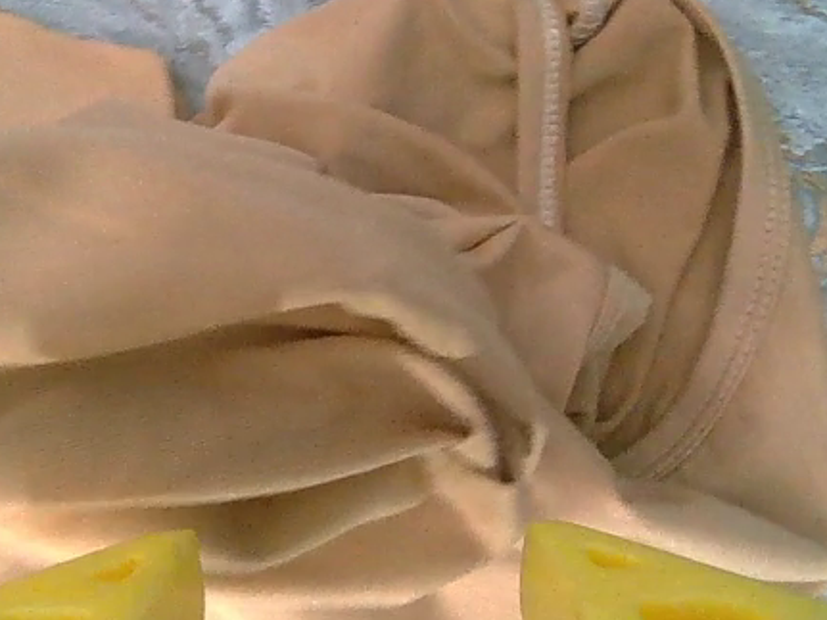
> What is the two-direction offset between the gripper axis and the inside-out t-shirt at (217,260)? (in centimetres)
left 2 centimetres; up 3 centimetres
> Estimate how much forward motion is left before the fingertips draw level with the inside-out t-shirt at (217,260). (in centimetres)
3 centimetres
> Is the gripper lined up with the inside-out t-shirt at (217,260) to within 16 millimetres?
no
